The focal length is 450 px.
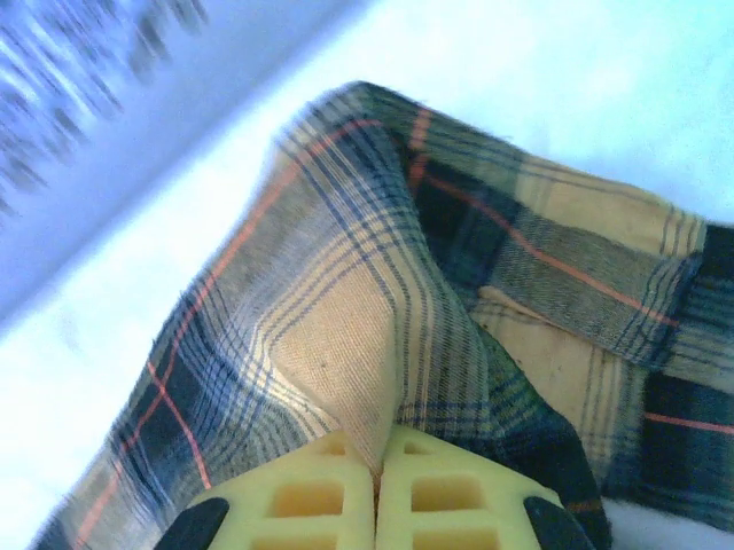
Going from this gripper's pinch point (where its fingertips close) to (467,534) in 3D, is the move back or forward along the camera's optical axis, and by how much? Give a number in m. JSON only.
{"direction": "back", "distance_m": 0.035}

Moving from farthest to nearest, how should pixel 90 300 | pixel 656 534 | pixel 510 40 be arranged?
pixel 90 300
pixel 510 40
pixel 656 534

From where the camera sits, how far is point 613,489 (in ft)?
0.437

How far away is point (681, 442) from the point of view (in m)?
0.130

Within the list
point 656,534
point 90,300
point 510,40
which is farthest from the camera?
point 90,300

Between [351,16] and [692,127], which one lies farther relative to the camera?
[351,16]

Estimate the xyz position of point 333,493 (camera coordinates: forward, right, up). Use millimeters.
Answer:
(69, -5, -33)

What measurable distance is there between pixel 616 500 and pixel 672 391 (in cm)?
3.7

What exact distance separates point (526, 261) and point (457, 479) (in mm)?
93

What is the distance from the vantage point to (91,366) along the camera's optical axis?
0.246 metres

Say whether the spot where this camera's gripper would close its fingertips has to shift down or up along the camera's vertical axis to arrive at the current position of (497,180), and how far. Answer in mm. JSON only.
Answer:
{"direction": "up", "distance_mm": 69}

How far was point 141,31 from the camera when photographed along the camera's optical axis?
0.190 metres

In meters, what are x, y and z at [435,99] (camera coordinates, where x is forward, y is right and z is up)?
(0.187, 0.028, 0.075)

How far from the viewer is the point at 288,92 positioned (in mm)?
215

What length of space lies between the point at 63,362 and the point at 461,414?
252mm

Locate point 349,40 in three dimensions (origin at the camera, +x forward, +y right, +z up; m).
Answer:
(0.206, -0.008, 0.110)

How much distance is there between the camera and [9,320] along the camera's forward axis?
280 mm

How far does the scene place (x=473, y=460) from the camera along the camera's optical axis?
0.075 m

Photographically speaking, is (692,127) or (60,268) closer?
(692,127)

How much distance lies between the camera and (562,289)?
0.472 ft

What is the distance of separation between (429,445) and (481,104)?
14.5 centimetres

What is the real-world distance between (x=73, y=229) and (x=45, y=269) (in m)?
0.034

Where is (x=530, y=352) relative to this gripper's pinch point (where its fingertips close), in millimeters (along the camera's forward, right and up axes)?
(50, 51, 12)

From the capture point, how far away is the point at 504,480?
6.8cm

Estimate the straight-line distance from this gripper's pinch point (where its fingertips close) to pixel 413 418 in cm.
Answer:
1.2

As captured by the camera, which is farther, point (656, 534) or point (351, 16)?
point (351, 16)
